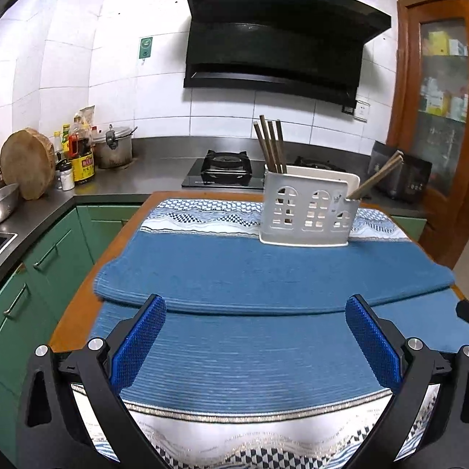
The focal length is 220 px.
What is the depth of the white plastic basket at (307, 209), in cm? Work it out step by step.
True size ≈ 15.5 cm
Opposite edges: (306, 246), (314, 168)
Size in pixels = √((314 - 306)² + (246 - 168)²) = 78 px
Distance = focal length · true size / size in pixels = 220 · 15.5 / 78 = 43.7 cm
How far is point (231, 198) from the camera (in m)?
0.643
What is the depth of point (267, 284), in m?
0.339
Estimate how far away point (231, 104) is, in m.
1.007
